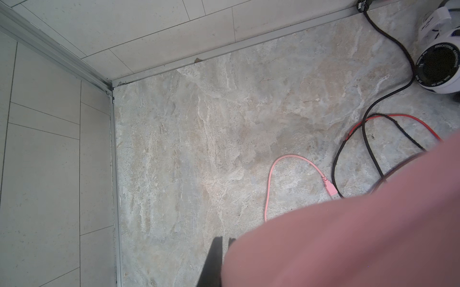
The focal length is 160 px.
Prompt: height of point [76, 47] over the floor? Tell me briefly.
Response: Relative to the floor, the height of point [76, 47] is 9.6cm.

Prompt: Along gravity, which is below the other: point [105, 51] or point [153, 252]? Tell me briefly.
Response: The one that's lower is point [153, 252].

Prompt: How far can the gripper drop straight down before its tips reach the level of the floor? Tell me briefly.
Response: To bring its tips level with the floor, the hand must descend 26.7cm.

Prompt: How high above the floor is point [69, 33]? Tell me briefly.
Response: Measured up from the floor, point [69, 33] is at 12.6cm.

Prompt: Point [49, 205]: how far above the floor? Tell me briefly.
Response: Point [49, 205] is 9.9cm above the floor.

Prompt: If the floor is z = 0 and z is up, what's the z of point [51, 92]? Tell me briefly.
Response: Relative to the floor, the height of point [51, 92] is 10.3cm.

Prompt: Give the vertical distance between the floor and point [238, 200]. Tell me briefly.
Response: Relative to the floor, the height of point [238, 200] is 0.0cm.

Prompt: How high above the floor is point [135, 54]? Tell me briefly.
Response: Measured up from the floor, point [135, 54] is at 3.4cm.

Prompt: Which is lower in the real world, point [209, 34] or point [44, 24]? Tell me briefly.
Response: Of point [209, 34] and point [44, 24], point [209, 34] is lower.

